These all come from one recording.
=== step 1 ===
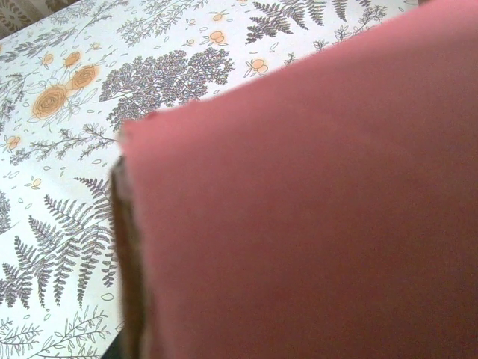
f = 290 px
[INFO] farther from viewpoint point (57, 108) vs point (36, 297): point (57, 108)
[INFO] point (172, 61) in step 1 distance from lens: 10.6 in
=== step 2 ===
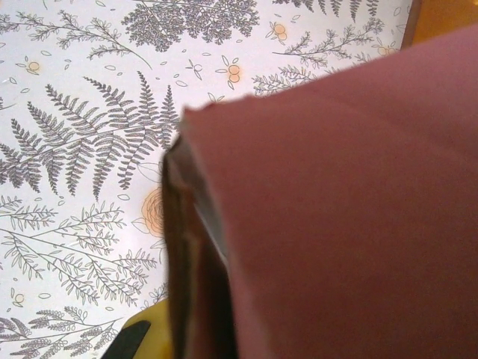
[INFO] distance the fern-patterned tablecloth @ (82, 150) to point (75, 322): 5.1 in
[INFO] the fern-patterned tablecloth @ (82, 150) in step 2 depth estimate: 9.1 in
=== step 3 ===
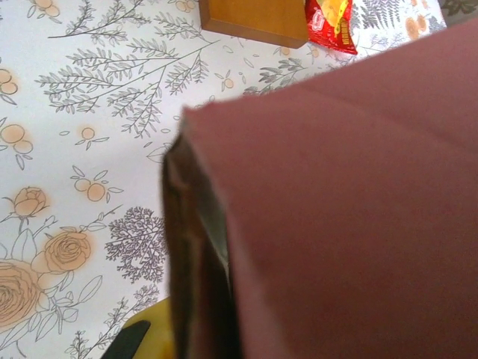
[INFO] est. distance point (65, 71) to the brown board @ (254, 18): 6.8 in
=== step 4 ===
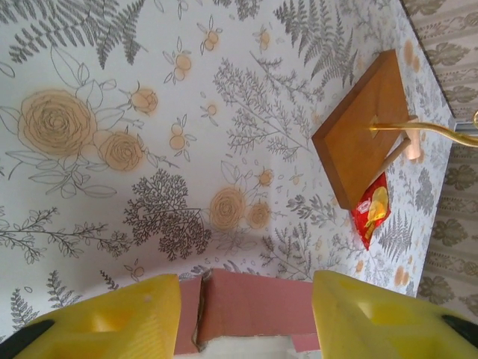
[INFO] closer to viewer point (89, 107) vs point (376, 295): point (376, 295)
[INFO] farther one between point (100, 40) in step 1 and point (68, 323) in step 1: point (100, 40) in step 1
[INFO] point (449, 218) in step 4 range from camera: 27.7 in
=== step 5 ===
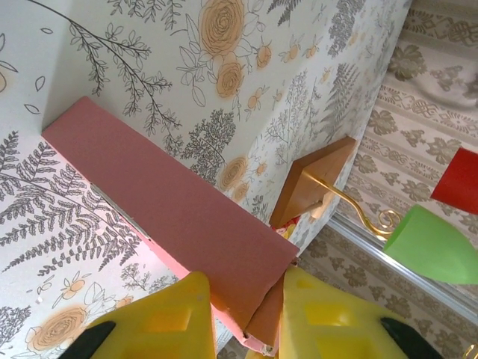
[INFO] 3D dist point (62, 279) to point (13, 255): 1.8 in
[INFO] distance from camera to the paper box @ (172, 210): 4.2 in
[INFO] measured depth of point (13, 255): 6.3 in
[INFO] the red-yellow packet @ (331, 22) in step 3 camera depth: 13.6 in
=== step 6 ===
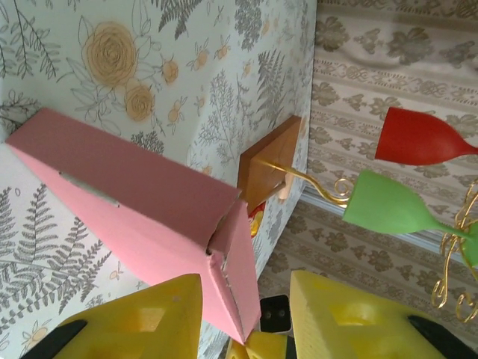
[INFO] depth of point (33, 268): 7.6 in
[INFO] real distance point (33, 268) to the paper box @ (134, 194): 5.0 in
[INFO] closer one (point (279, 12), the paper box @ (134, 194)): the paper box @ (134, 194)
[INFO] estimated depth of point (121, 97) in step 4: 7.8 in
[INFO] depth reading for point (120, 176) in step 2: 9.1 in
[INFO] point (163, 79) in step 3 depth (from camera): 9.5 in
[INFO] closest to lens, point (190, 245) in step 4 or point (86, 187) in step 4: point (86, 187) in step 4
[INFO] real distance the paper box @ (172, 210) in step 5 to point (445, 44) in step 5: 21.2 in
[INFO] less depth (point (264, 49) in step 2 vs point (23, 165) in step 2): point (23, 165) in step 2
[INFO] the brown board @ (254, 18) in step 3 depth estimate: 10.9 in
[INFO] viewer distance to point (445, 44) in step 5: 17.8 in
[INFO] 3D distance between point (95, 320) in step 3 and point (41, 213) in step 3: 3.2 in
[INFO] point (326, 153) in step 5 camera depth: 18.3 in
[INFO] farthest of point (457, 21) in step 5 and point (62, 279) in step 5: point (457, 21) in step 5
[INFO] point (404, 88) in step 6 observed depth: 21.2 in
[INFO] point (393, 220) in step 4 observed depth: 20.5 in
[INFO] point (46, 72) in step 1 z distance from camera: 12.4 in
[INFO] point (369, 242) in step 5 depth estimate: 35.4 in
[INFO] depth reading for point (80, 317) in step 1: 7.4 in
